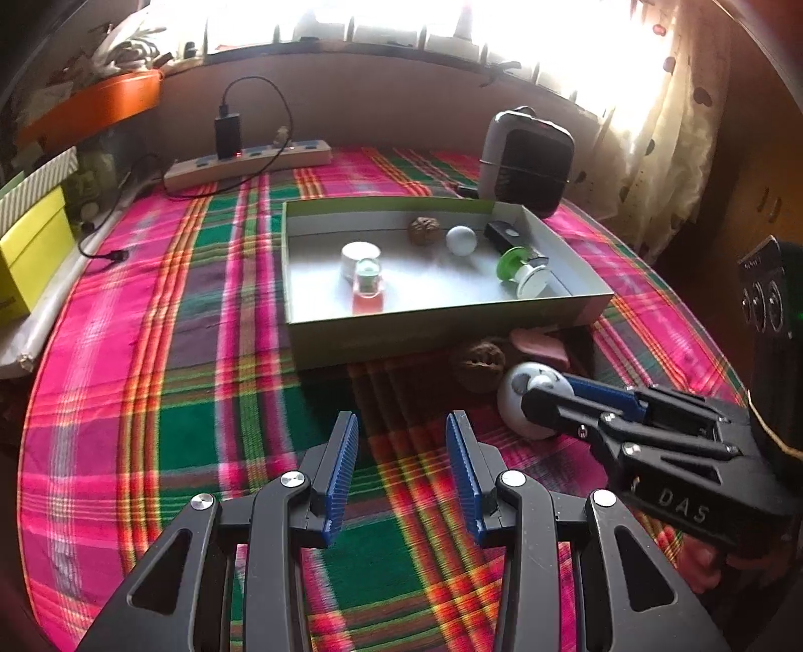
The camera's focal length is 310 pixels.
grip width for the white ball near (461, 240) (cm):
2.7
